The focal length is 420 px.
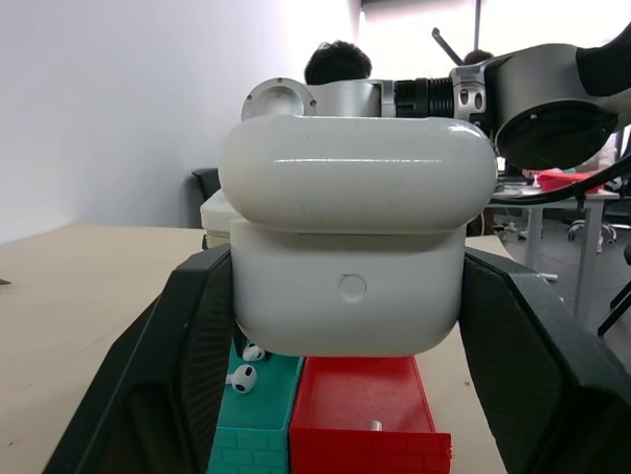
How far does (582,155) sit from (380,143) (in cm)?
25.8

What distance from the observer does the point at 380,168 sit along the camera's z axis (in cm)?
7.4

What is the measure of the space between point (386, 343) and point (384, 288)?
1.3 cm

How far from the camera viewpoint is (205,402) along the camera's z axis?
0.072 m

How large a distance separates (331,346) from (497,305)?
3.5 cm

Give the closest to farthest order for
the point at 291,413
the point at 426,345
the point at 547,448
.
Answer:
the point at 547,448 < the point at 426,345 < the point at 291,413

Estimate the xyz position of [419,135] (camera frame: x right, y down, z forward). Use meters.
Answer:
(0.019, -0.019, 0.076)

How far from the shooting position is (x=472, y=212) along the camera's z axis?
0.078 metres

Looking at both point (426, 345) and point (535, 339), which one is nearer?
point (535, 339)

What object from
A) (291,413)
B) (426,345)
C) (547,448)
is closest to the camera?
(547,448)

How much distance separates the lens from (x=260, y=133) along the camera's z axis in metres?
0.077

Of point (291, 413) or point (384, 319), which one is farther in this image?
point (291, 413)

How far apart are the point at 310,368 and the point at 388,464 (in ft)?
0.299

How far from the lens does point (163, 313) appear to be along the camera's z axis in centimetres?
6.7

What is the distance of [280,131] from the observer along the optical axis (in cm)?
7.7

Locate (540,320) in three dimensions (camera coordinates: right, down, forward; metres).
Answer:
(0.035, 0.013, 0.063)

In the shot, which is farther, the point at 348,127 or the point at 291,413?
the point at 291,413

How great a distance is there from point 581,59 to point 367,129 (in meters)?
0.240

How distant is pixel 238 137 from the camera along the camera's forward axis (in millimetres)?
79

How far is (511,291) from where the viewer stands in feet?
0.231

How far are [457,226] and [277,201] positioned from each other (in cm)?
3.6

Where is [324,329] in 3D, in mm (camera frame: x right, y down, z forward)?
(2, 19, 86)

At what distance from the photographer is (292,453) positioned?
0.192 meters
